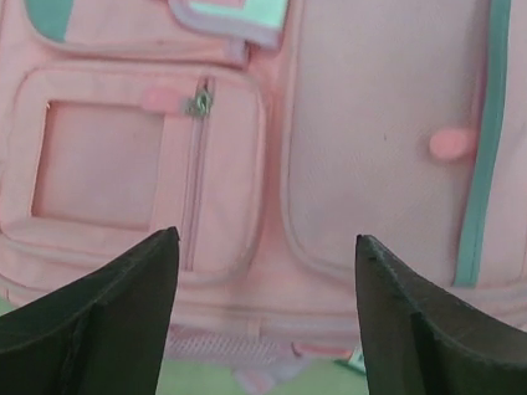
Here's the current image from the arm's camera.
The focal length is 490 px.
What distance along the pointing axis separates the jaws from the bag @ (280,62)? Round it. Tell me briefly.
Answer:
The bag: 13cm.
